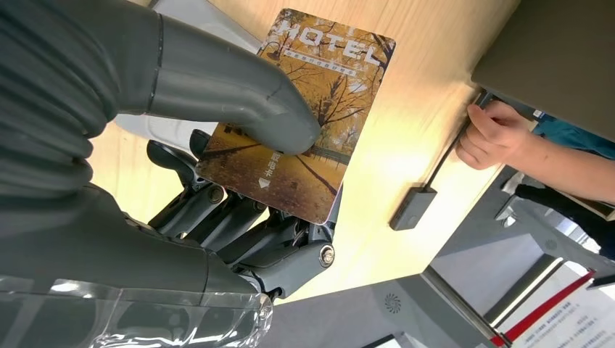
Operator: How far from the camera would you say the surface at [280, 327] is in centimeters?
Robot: 219.8 cm.
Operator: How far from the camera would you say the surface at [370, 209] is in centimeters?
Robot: 42.6 cm.
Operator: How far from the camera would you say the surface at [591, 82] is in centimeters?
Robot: 25.0 cm.
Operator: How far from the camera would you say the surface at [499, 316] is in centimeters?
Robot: 478.4 cm.
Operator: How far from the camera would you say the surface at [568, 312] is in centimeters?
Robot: 484.5 cm.
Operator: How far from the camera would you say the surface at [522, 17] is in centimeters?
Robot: 31.6 cm.
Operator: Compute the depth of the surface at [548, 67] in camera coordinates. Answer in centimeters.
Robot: 28.3 cm.
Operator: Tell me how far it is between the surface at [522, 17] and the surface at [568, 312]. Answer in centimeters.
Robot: 638.3 cm.
